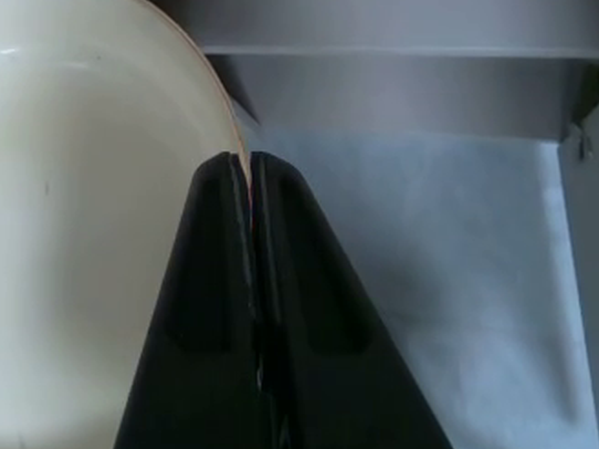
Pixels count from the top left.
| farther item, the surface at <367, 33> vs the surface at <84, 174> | The surface at <367, 33>. |
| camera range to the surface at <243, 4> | 54.5 centimetres. |
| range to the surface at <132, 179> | 17.7 centimetres. |
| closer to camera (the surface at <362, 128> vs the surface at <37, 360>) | The surface at <37, 360>. |
